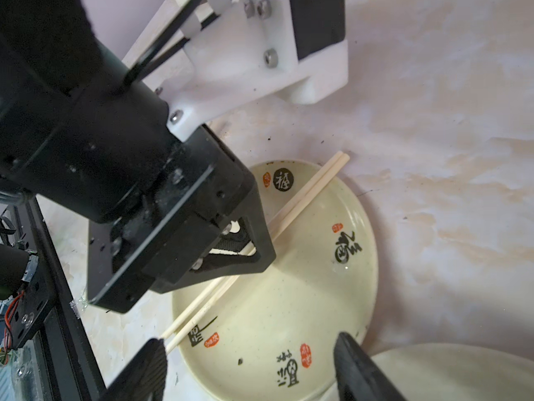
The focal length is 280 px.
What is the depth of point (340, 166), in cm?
17.9
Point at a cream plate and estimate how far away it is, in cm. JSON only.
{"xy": [256, 352], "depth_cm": 17.4}
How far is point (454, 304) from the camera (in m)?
0.137
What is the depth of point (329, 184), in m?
0.184
